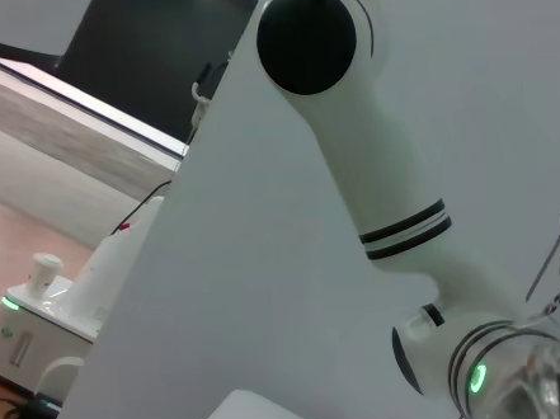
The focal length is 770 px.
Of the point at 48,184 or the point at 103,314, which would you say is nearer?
the point at 103,314

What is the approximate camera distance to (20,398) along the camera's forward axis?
6.372 feet

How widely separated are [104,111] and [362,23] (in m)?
3.865

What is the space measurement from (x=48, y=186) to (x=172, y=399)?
305.8 centimetres

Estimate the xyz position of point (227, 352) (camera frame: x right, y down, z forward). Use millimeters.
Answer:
(-53, 146, 789)

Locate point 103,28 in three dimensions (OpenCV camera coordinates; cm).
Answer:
(-92.0, -94.8, 415.6)

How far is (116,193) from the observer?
3.873 meters

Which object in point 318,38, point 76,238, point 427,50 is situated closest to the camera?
point 318,38

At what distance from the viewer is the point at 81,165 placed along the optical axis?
3.949m

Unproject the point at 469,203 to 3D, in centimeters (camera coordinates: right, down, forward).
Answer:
(18.2, -0.6, 73.2)

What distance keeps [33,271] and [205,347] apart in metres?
1.270

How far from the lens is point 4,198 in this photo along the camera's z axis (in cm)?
350.0

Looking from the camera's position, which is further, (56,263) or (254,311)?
(56,263)

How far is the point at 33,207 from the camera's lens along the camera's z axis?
137.92 inches

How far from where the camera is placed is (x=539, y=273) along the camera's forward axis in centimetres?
72.6

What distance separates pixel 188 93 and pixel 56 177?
78.7cm

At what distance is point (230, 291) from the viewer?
0.784 metres

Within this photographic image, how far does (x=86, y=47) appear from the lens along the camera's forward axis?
418.2 cm

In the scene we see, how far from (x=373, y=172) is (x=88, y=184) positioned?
3.497 metres

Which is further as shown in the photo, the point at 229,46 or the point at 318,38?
the point at 229,46

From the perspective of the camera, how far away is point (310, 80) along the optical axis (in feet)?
1.430

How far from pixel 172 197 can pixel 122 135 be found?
3.385 meters

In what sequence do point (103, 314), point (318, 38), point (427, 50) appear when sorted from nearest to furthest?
point (318, 38) < point (427, 50) < point (103, 314)
